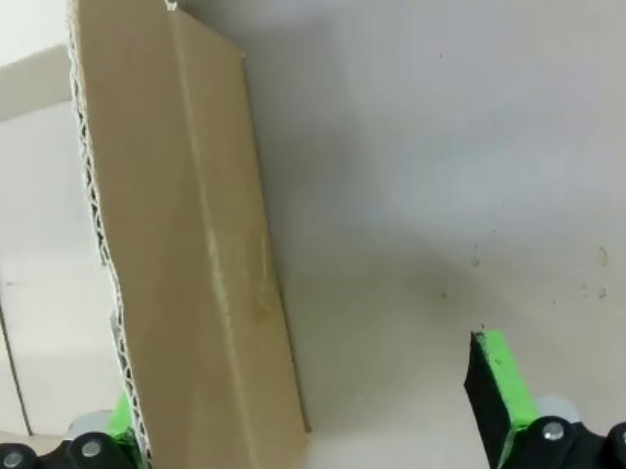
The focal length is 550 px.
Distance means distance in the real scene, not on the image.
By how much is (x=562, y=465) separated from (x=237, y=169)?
216 mm

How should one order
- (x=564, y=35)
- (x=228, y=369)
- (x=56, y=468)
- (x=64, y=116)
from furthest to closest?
(x=64, y=116) > (x=564, y=35) > (x=228, y=369) > (x=56, y=468)

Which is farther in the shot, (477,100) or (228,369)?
(477,100)

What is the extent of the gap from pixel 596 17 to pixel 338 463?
0.32 meters

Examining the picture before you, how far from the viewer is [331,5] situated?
0.31 m

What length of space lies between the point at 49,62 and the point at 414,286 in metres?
0.24

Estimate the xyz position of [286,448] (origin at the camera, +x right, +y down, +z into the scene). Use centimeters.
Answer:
(-1.4, 11.6, 28.1)

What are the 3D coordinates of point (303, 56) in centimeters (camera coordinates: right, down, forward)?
(-0.6, -10.5, 31.3)

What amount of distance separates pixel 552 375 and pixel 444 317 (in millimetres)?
79

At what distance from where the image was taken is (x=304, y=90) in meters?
0.32

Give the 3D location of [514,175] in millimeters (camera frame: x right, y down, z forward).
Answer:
(115, -33, 298)

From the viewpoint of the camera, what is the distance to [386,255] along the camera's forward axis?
318mm

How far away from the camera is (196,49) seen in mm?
230

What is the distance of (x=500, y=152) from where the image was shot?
298 millimetres

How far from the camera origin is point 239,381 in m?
0.22

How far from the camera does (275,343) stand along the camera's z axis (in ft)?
0.96

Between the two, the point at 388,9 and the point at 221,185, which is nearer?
the point at 221,185

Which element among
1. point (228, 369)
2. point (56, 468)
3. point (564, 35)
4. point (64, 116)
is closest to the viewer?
point (56, 468)

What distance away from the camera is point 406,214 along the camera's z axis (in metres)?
0.31

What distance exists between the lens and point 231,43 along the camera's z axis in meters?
0.32

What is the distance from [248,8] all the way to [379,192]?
0.14 meters

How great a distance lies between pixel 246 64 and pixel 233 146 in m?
0.08

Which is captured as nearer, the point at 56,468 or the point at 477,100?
the point at 56,468
